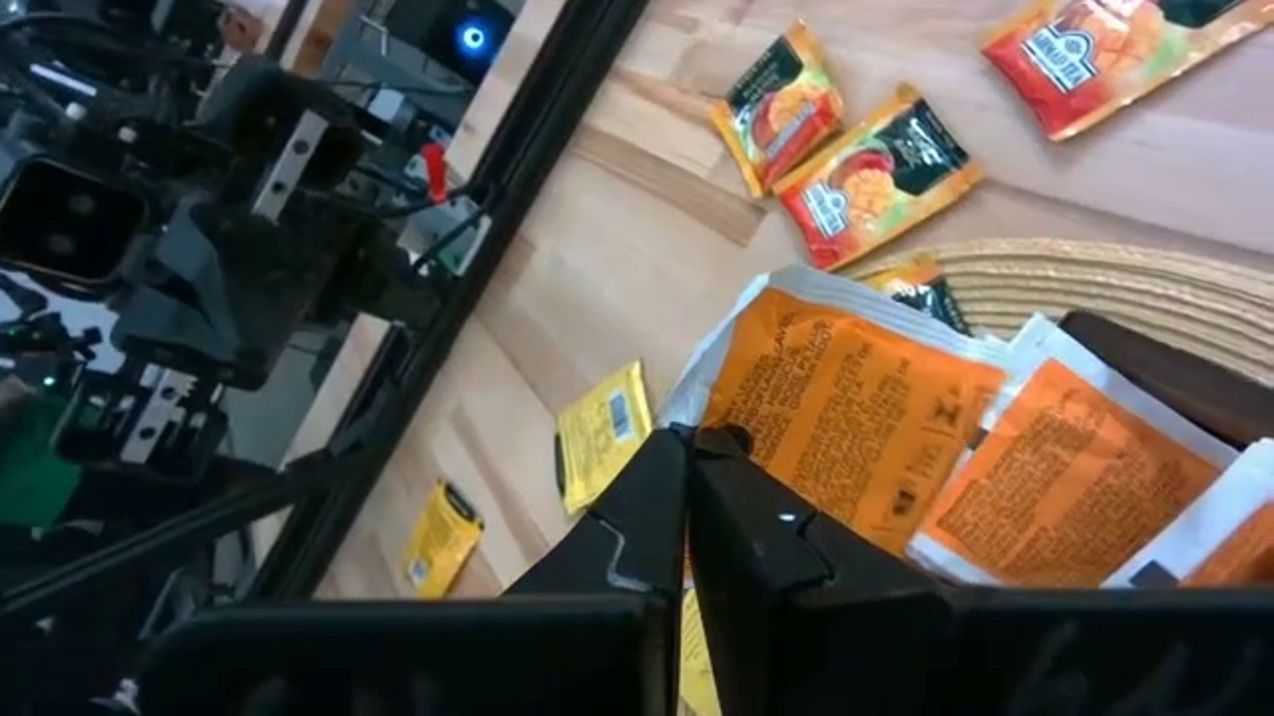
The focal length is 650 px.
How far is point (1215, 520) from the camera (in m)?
0.125
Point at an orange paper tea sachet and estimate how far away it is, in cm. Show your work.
Location: (777, 116)
Edge pixels: (730, 152), (824, 69)
Size in pixels = √((824 - 730)² + (152 - 69)²) = 125 px
True size ≈ 6.1 cm
Distance = focal length × true size / size in pixels = 650 × 6.1 / 125 = 31.7 cm
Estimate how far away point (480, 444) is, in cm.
44.2
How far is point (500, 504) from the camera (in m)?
0.409
